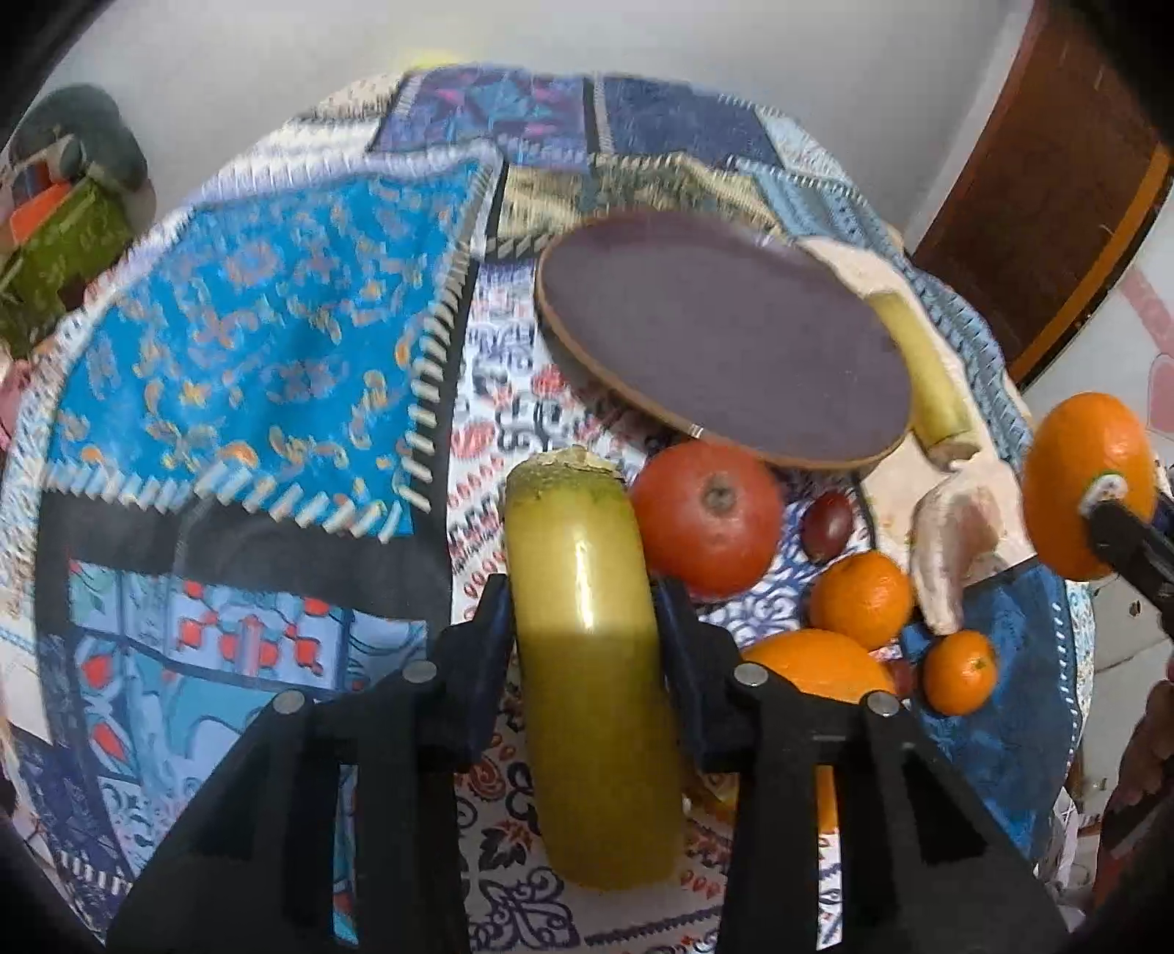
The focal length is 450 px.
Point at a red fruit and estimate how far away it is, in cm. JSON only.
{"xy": [706, 501], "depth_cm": 11.9}
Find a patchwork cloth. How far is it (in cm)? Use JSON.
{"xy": [275, 428], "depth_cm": 13.5}
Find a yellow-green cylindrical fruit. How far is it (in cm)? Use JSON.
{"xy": [601, 737], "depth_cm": 8.5}
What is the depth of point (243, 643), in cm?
9.8
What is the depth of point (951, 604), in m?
0.13
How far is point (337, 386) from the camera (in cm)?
16.0
